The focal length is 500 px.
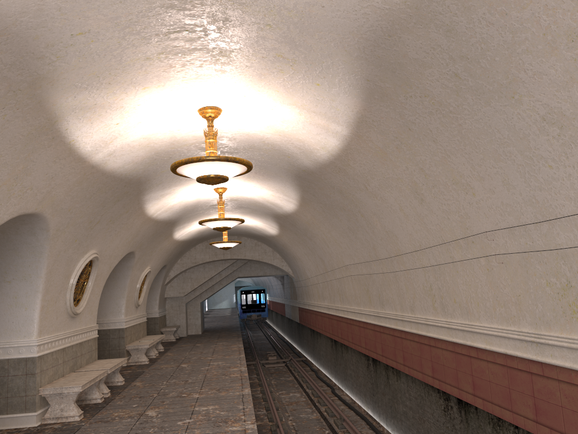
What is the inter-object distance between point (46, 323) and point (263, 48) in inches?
224

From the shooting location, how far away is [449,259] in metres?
5.93

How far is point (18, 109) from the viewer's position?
174 inches

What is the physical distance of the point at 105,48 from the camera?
4301mm

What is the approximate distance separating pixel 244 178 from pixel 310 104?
4555 millimetres

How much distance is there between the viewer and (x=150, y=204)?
1012cm

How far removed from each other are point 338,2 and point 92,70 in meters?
2.32

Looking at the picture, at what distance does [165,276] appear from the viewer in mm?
19382

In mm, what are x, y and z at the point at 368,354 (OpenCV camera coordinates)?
(1627, 2788, 10196)

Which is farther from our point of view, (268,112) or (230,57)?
(268,112)

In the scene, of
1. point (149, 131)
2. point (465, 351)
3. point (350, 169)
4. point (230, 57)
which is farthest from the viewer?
point (350, 169)

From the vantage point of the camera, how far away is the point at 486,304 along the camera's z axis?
5.28 metres

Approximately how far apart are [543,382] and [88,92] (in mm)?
4993

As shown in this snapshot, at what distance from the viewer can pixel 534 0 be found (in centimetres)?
284

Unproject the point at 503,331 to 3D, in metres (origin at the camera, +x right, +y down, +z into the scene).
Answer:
(2.13, 1.14, 4.98)

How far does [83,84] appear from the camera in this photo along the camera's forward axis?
15.4 feet

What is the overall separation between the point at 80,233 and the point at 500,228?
6308mm

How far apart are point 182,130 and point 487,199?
4.13m

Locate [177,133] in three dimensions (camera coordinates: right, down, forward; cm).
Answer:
(-155, -116, 695)

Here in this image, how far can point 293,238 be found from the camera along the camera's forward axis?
14.9 m

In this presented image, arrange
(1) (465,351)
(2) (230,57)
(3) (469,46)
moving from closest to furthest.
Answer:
(3) (469,46)
(2) (230,57)
(1) (465,351)

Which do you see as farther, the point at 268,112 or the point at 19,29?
the point at 268,112

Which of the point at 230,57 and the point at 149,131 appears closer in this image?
the point at 230,57
